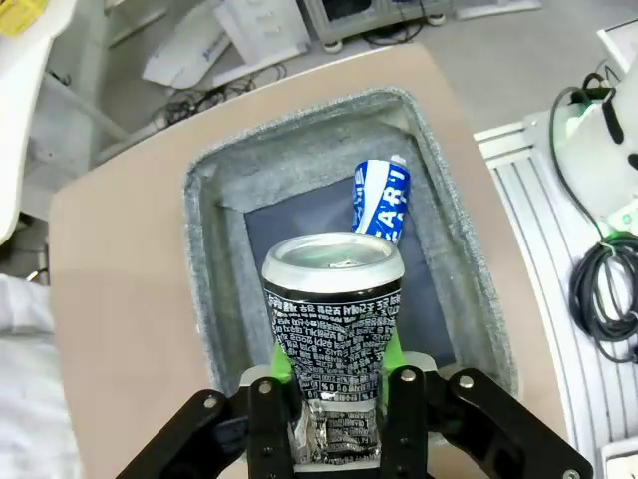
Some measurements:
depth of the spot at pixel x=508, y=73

The spot at pixel x=508, y=73 sits about 1113 mm away.

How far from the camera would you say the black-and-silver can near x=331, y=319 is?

Approximately 106 mm.

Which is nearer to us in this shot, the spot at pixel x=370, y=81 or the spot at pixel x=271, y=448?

Should be the spot at pixel x=271, y=448.

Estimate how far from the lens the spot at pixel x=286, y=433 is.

The spot at pixel x=286, y=433 sits about 88 mm away.

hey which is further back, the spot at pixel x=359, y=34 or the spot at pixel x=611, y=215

It's the spot at pixel x=359, y=34.

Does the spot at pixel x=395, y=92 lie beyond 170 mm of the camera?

Yep

